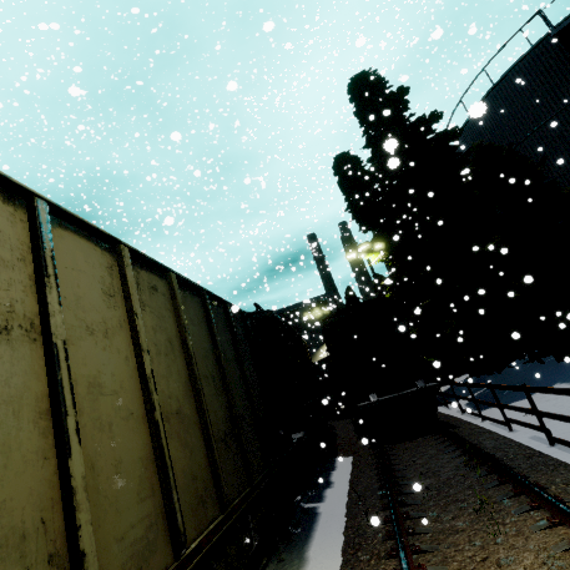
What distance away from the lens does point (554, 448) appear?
9424 millimetres

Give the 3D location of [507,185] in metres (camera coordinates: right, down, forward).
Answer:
(7.59, -3.49, 14.78)

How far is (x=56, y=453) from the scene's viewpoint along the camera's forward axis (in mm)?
2300

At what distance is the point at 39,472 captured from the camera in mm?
2139

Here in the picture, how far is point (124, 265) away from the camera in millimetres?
3798

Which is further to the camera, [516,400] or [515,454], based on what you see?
[516,400]

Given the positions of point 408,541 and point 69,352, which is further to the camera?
point 408,541

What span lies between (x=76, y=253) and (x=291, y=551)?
627 centimetres

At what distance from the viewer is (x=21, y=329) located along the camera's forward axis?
2334mm

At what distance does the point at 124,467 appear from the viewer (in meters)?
2.90

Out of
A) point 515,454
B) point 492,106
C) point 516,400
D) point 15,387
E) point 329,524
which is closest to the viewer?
point 15,387

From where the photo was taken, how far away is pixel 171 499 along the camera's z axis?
3256 millimetres

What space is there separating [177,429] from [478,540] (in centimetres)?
448

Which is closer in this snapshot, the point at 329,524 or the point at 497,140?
the point at 329,524

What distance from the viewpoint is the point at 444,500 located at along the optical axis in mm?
7539

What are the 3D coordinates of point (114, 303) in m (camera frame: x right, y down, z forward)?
(-1.58, 0.17, 3.51)

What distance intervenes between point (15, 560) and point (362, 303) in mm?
15349

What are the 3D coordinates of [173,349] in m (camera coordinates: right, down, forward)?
(-1.29, 0.74, 4.47)

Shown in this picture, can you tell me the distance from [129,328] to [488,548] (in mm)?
5272

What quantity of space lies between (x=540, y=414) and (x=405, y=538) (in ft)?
17.5

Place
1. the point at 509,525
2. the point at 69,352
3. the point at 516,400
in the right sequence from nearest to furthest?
the point at 69,352 → the point at 509,525 → the point at 516,400

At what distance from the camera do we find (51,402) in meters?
2.38

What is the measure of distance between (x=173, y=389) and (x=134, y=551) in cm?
161
